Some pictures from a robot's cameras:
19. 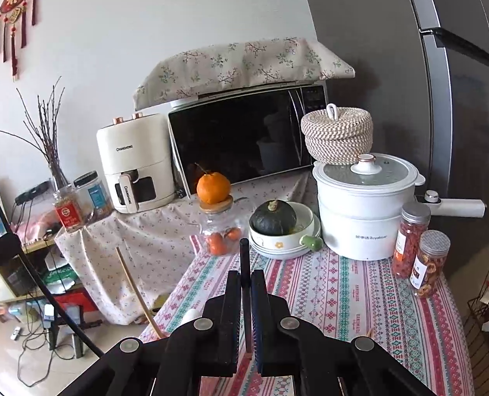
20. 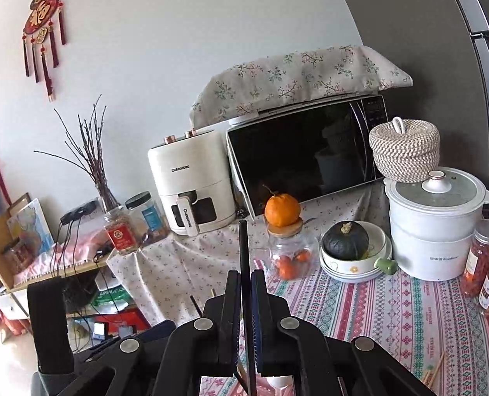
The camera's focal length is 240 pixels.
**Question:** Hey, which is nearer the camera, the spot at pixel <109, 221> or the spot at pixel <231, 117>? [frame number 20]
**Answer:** The spot at pixel <231, 117>

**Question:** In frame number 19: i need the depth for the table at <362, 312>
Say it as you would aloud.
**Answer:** Three hundred forty-six millimetres

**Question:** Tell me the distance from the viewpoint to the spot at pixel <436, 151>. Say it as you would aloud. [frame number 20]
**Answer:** Three hundred sixty millimetres

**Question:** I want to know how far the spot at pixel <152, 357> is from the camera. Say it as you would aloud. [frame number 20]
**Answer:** Sixty-two millimetres

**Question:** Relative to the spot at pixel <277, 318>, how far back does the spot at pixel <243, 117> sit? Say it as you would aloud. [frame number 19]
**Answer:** Five hundred thirty-four millimetres

